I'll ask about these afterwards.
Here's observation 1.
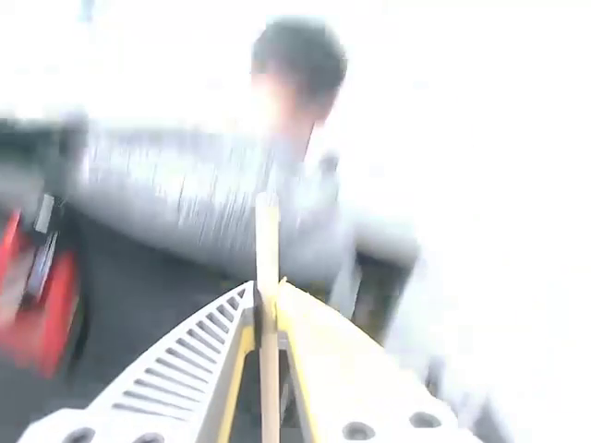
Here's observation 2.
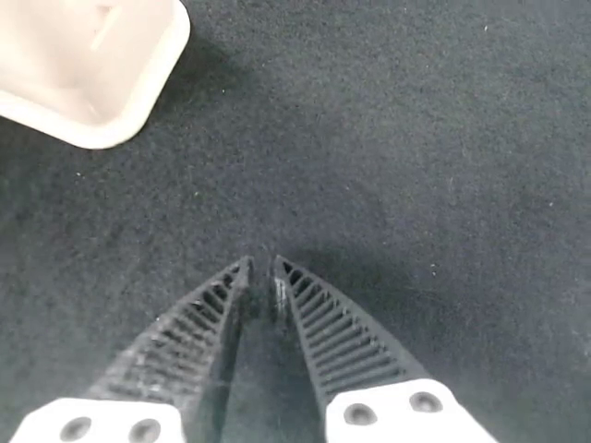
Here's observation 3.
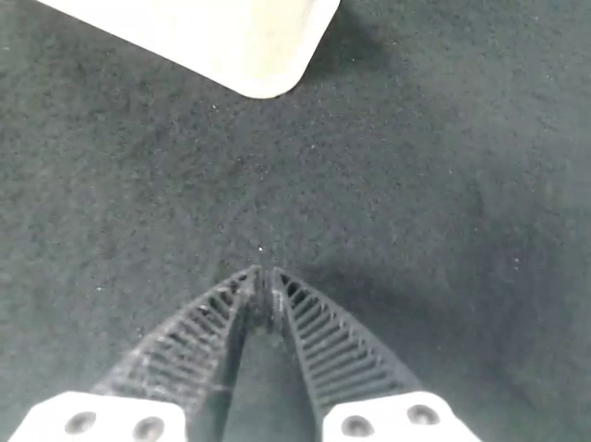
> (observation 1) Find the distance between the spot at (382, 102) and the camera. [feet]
4.9
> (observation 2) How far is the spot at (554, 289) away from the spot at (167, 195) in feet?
0.4
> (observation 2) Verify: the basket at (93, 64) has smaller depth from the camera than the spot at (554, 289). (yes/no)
Yes.
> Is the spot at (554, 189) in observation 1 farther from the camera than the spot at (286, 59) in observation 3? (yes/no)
Yes.
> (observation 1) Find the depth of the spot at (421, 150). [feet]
4.9
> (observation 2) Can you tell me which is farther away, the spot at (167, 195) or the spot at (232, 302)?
spot at (167, 195)
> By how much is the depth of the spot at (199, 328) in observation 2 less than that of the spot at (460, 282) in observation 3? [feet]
0.2
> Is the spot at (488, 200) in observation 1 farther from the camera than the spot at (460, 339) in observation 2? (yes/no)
Yes.
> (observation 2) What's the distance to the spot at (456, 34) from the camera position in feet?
0.5
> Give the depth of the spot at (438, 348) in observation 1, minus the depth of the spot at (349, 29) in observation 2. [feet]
4.6
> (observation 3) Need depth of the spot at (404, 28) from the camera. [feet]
0.5
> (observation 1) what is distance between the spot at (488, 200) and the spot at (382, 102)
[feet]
1.6
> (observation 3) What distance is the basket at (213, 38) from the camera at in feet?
0.5
